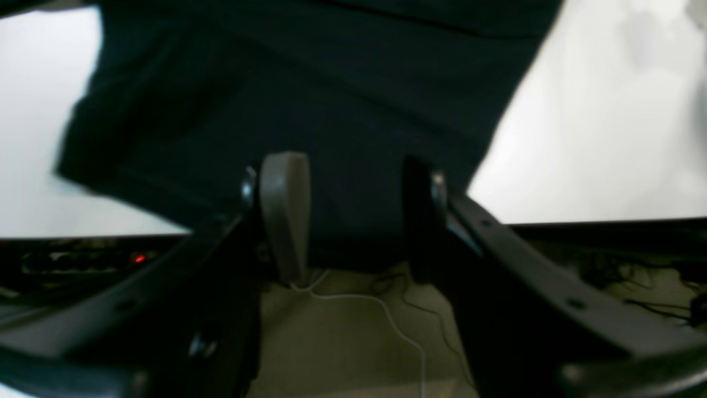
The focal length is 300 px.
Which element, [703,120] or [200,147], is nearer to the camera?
[200,147]

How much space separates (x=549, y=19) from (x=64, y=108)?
291 mm

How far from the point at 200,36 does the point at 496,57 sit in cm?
17.6

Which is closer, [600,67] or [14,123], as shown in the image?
[14,123]

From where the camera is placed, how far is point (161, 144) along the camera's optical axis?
0.508 ft

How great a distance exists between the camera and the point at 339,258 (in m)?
0.164

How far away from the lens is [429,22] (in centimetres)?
18.7

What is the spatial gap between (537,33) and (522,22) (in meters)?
0.012

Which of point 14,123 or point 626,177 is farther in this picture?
point 626,177

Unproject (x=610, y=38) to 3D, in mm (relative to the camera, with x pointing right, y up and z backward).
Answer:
(179, 113, -209)

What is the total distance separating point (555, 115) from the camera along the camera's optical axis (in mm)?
200

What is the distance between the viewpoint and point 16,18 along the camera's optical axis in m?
0.147

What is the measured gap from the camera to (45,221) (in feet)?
0.480

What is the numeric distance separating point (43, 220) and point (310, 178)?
13.2cm

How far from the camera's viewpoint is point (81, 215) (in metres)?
0.149

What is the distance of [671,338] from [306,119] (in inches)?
6.27

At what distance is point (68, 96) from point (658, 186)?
1.204ft

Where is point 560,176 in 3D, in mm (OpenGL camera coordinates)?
(136, 15, -198)

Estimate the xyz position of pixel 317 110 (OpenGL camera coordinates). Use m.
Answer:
(-0.021, 0.050, -0.171)

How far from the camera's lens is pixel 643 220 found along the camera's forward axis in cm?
21.0

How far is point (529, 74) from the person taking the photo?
0.198m
